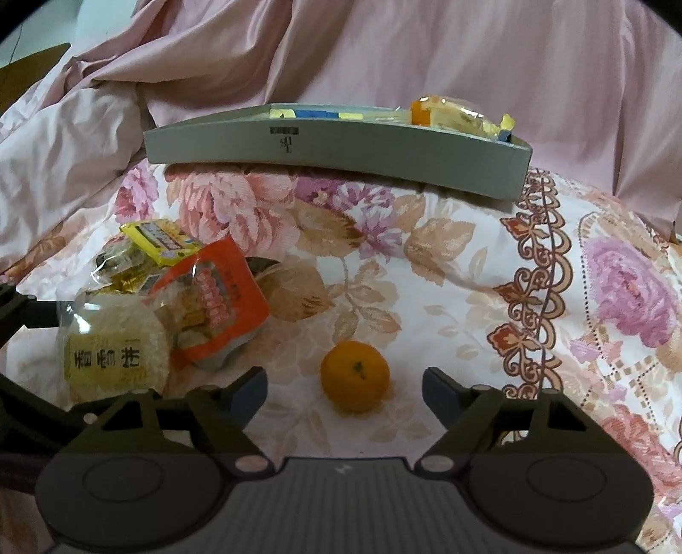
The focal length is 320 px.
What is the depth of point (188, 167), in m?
0.275
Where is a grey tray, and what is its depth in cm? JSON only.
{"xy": [341, 149], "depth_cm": 19.5}
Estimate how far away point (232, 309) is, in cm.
18.0
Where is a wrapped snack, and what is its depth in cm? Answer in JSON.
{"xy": [452, 113], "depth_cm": 17.1}
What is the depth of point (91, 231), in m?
0.318
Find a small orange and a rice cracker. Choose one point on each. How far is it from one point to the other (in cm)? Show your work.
Small orange: at (355, 375), depth ≈ 15.0 cm
Rice cracker: at (115, 347), depth ≈ 13.4 cm
Offset across the image ≈ 12.8 cm
Depth offset = 15.0 − 13.4 = 1.6 cm
Straight-line distance = √(offset across the image² + depth offset²) = √(12.8² + 1.6²) = 12.9 cm
